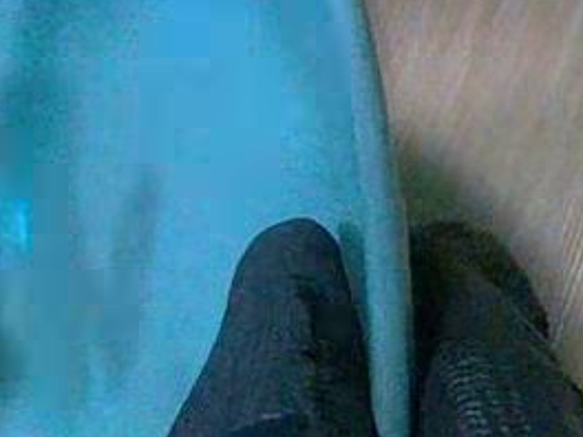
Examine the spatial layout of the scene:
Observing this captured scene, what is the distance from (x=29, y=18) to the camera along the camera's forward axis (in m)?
0.21

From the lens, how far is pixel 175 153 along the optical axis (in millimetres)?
163

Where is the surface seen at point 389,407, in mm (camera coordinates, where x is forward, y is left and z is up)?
(69, -7, -14)

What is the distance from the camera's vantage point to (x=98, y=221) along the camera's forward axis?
0.654 ft

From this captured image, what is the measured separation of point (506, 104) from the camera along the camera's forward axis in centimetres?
16.0

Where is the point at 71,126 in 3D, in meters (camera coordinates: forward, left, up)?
(0.203, 0.050, 0.021)

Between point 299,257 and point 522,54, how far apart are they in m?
0.10

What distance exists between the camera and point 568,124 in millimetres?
150

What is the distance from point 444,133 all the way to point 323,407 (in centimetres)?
10.9

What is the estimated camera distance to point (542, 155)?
15.2cm

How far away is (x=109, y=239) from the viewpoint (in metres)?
0.20

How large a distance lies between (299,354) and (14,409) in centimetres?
17.2

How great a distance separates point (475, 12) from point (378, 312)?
0.12 m

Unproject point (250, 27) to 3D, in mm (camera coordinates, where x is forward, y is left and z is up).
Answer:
(137, 6, 29)

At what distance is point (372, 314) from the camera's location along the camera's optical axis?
7.1cm

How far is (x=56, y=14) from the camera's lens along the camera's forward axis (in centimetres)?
19.7
